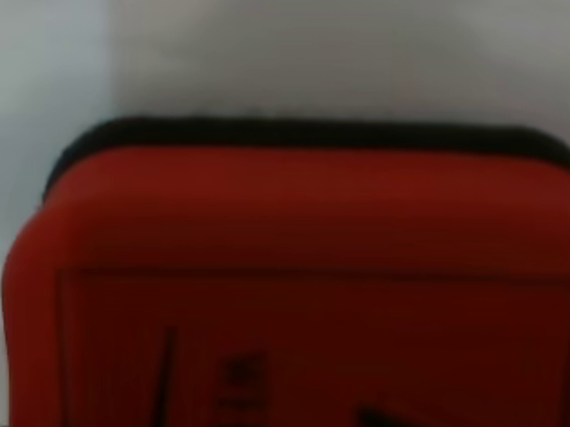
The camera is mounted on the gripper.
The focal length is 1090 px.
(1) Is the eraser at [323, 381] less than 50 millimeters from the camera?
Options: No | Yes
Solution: No
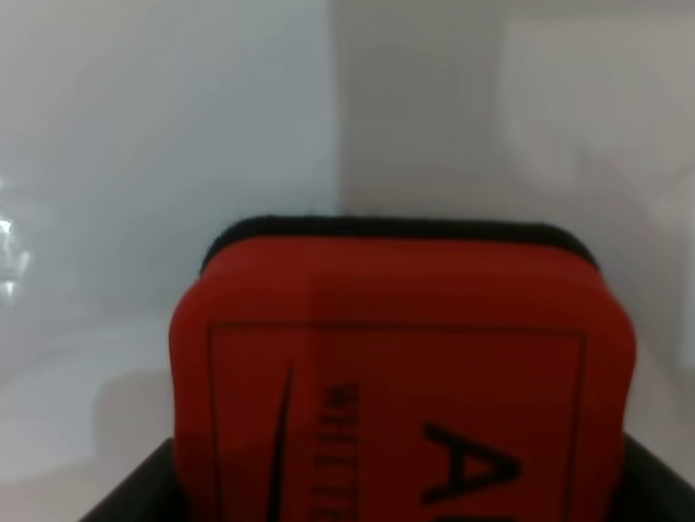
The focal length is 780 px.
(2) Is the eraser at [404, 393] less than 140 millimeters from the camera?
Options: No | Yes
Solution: Yes
